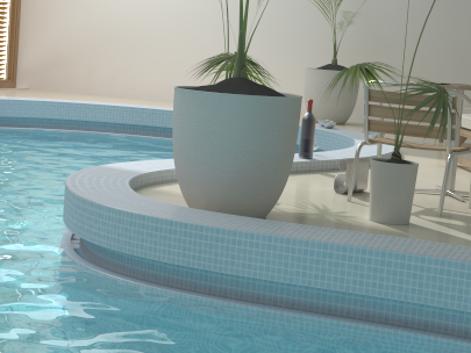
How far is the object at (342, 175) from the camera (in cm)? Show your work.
Endpoints: (345, 160), (345, 193)
True size: about 21.1 cm
Size in pixels = 193 - 160 = 33 px
Focal length: about 1030 px
Distance = focal length * true size / size in pixels = 1030 * 21.1 / 33 = 658.6 cm
